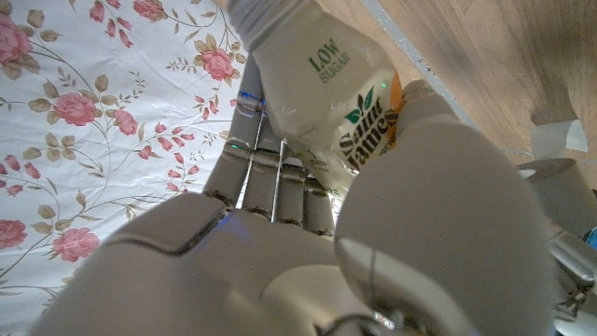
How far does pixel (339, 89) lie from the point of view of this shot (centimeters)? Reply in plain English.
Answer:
The depth of pixel (339, 89) is 8.6 centimeters.
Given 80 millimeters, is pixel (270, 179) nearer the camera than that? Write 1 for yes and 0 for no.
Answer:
0
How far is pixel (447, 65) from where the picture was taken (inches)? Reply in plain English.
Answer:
The distance from the camera to pixel (447, 65) is 11.5 inches.
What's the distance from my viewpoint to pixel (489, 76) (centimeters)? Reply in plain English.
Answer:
In this image, the depth of pixel (489, 76) is roughly 27.8 centimeters.
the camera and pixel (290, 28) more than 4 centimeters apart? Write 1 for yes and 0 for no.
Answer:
1
